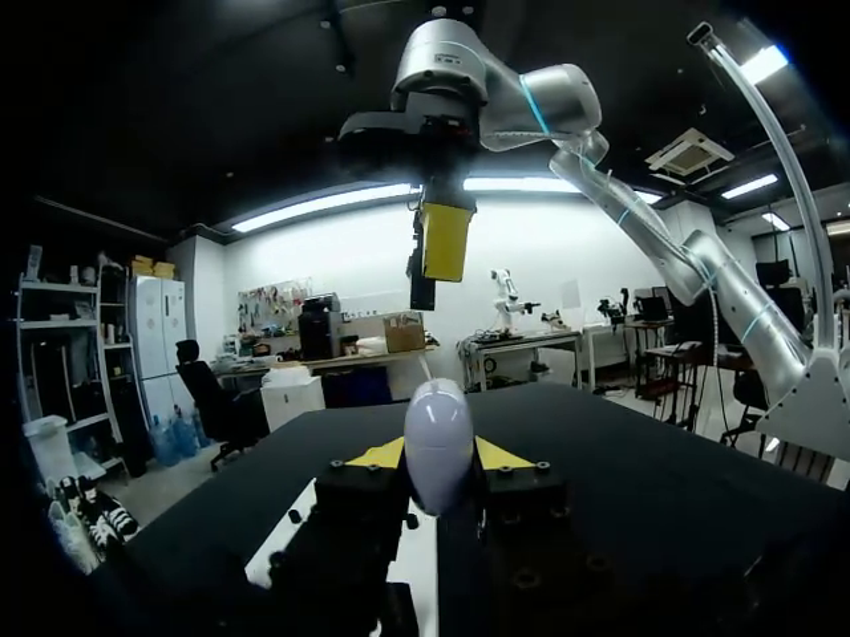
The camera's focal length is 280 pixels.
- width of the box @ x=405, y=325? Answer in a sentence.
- For the box @ x=405, y=325, the width is 0.33 metres.
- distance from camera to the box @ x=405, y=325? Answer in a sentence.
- The camera is separated from the box @ x=405, y=325 by 2.47 metres.
